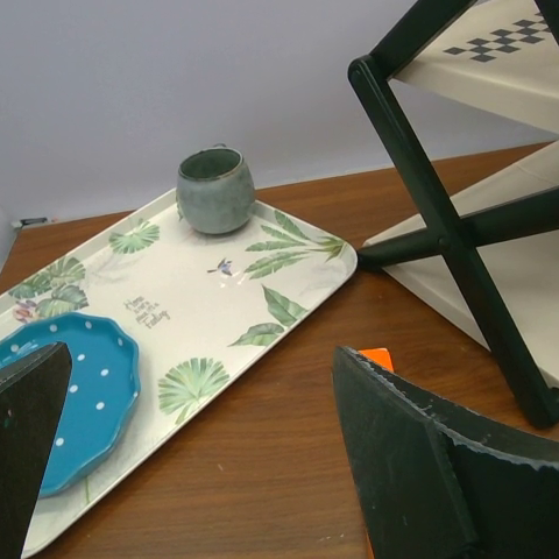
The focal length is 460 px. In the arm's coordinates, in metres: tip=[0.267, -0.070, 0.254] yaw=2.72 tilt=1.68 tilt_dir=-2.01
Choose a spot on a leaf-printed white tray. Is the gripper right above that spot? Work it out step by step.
Leaf-printed white tray: pixel (205, 303)
Where the gripper would land: below the image
Error right in the image ≈ -0.050 m
Error up in the image ≈ 0.263 m
Image right, in the arm's axes = (cos(yaw), sin(yaw)) = (cos(2.72), sin(2.72)) = (-0.912, 0.409)
Image up, in the arm's axes = (-sin(yaw), cos(yaw)) = (-0.409, -0.912)
Move = error right * image right + error up * image up = -0.050 * (-0.912, 0.409) + 0.263 * (-0.409, -0.912) = (-0.062, -0.260) m
New position = tip + move = (0.267, -0.070) + (-0.062, -0.260) = (0.205, -0.330) m
Distance to move = sqrt((-0.062)^2 + (-0.260)^2) = 0.267 m
Lined up (within 0.02 m)? 0.267 >= 0.02, so no
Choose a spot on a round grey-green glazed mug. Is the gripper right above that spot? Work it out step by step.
Round grey-green glazed mug: pixel (214, 189)
Where the gripper would land: below the image
Error right in the image ≈ -0.026 m
Error up in the image ≈ 0.368 m
Image right, in the arm's axes = (cos(yaw), sin(yaw)) = (cos(2.72), sin(2.72)) = (-0.912, 0.409)
Image up, in the arm's axes = (-sin(yaw), cos(yaw)) = (-0.409, -0.912)
Move = error right * image right + error up * image up = -0.026 * (-0.912, 0.409) + 0.368 * (-0.409, -0.912) = (-0.127, -0.346) m
New position = tip + move = (0.267, -0.070) + (-0.127, -0.346) = (0.140, -0.416) m
Distance to move = sqrt((-0.127)^2 + (-0.346)^2) = 0.369 m
Lined up (within 0.02 m)? 0.369 >= 0.02, so no
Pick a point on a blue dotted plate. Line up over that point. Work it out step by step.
Blue dotted plate: pixel (104, 384)
Where the gripper would land: below the image
Error right in the image ≈ -0.143 m
Error up in the image ≈ 0.160 m
Image right, in the arm's axes = (cos(yaw), sin(yaw)) = (cos(2.72), sin(2.72)) = (-0.912, 0.409)
Image up, in the arm's axes = (-sin(yaw), cos(yaw)) = (-0.409, -0.912)
Move = error right * image right + error up * image up = -0.143 * (-0.912, 0.409) + 0.160 * (-0.409, -0.912) = (0.065, -0.204) m
New position = tip + move = (0.267, -0.070) + (0.065, -0.204) = (0.332, -0.274) m
Distance to move = sqrt(0.065^2 + (-0.204)^2) = 0.214 m
Lined up already (within 0.02 m)? 0.214 >= 0.02, so no
